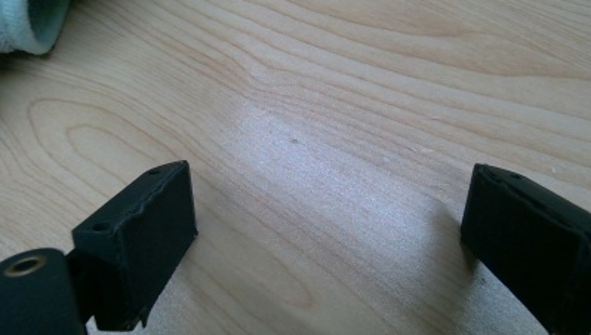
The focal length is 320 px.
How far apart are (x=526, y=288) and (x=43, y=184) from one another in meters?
0.142

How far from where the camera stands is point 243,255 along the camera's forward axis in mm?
98

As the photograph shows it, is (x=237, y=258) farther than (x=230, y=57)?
No

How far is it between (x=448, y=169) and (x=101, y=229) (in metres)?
0.103

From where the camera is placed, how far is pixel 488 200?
7.9 cm

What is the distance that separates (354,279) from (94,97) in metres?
0.117

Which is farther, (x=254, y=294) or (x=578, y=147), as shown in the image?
(x=578, y=147)

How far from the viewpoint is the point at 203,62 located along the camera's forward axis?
13.2 cm

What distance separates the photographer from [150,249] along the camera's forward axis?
0.226 feet

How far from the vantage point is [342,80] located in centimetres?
12.8

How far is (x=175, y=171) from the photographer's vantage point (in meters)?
0.081

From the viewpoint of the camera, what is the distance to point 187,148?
114 mm

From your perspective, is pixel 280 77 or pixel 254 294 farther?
pixel 280 77

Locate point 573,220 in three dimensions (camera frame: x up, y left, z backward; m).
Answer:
(-0.010, -0.054, -0.060)

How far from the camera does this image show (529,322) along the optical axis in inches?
3.51

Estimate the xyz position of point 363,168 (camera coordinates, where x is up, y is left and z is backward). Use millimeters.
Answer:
(0, -24, -111)

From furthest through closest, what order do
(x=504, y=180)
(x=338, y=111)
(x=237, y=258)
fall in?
(x=338, y=111), (x=237, y=258), (x=504, y=180)

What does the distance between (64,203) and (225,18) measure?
0.098 metres

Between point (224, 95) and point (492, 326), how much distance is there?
116 millimetres

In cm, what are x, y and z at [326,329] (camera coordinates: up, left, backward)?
(-4.5, -0.9, -8.9)

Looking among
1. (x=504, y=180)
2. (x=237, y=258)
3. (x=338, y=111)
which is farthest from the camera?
(x=338, y=111)

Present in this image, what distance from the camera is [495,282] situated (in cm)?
9.4
